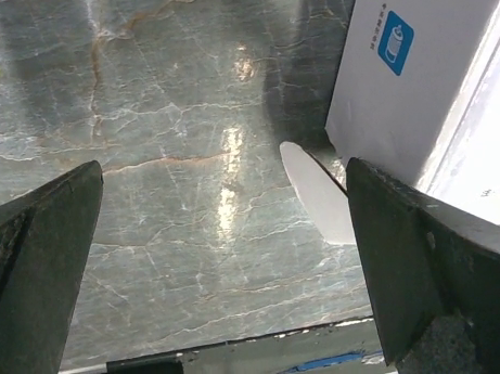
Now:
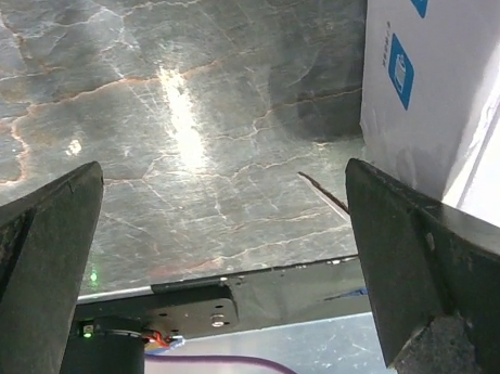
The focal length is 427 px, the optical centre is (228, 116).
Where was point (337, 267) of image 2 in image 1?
[283, 341]
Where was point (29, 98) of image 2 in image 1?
hidden
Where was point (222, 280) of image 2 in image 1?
[178, 355]
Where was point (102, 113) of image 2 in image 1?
[136, 185]
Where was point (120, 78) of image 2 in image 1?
[162, 157]
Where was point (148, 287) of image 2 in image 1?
[103, 365]
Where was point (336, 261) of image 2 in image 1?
[282, 335]
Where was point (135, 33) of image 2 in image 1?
[187, 124]
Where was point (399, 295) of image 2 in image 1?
on the gripper
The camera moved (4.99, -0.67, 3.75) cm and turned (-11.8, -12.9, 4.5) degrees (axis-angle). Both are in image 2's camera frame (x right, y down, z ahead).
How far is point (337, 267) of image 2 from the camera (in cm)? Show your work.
In image 1: (283, 341)
Lens distortion: small
With the camera's turn undone = (283, 341) rotated by (11.8, 12.9, -4.5) degrees = (391, 239)
Shift in x = 391 − 337 = 54 px
Pixels from centre = 391 − 228 = 163 px
Depth = (focal length × move right − pixels from centre × move ahead) / shift = (427 × 4.99 − 163 × 3.75) / 54 = (2130.73 − 611.25) / 54 = 1519.48 / 54 = 28.1 cm
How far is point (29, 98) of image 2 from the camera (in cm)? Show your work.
In image 1: hidden, so can't triangulate
Depth ≈ 14.7 cm
